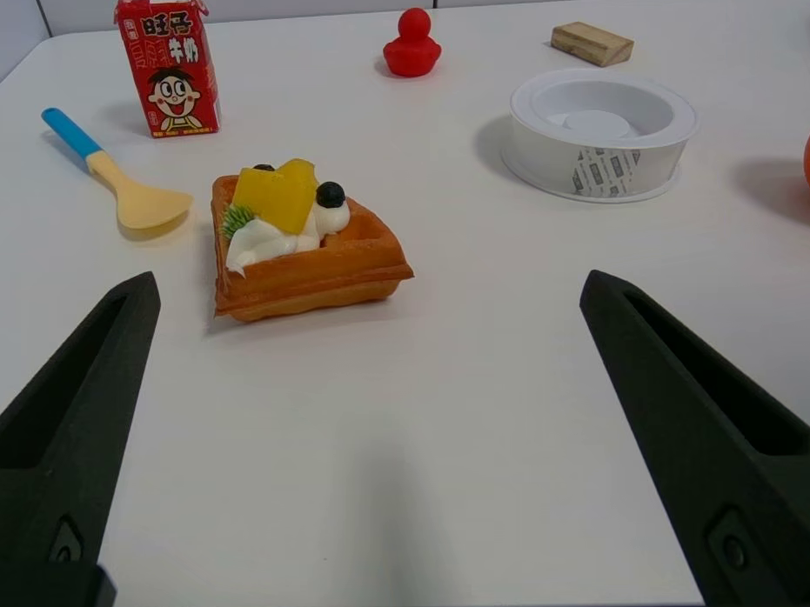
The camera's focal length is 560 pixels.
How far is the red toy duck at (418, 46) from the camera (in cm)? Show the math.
True size: about 3.6 cm
Edges: (399, 36), (438, 57)
Size in the image = sqrt((438 - 399)^2 + (57 - 36)^2) = 44 px
Distance = focal length * true size / size in the image = 560 * 3.6 / 44 = 45.8 cm
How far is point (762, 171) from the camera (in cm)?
32.4
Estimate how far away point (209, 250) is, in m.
0.296
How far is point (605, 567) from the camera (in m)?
0.167
